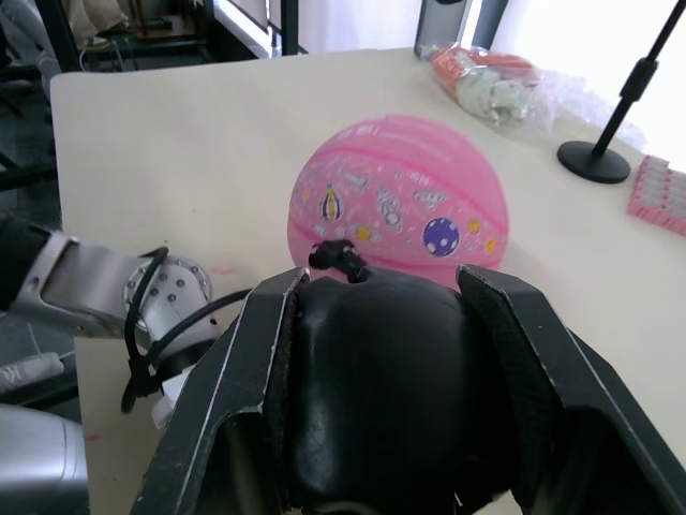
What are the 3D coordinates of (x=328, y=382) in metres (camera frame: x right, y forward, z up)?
(-0.003, 0.067, -0.020)

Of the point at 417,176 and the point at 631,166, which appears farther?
the point at 631,166

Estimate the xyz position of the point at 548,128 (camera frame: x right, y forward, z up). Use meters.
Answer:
(0.297, 0.617, 0.187)

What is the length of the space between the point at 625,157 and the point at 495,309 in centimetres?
72.3

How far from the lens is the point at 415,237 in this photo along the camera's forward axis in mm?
274

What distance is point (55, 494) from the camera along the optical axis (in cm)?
41.4

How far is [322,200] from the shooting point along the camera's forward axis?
11.41 inches

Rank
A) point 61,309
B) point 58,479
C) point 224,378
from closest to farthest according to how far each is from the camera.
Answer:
1. point 224,378
2. point 61,309
3. point 58,479

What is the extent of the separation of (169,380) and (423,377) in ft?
0.764

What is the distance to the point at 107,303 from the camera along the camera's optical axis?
273 millimetres

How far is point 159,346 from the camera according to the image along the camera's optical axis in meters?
0.245

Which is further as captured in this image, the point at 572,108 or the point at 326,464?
the point at 572,108

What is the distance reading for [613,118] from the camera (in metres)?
0.577

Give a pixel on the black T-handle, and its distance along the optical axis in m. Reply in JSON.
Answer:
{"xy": [381, 398], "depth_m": 0.065}

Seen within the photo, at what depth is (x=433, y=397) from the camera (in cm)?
6.6

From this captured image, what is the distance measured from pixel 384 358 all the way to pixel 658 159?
737 mm

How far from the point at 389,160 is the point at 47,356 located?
3.503 feet

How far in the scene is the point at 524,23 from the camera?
3.024 ft
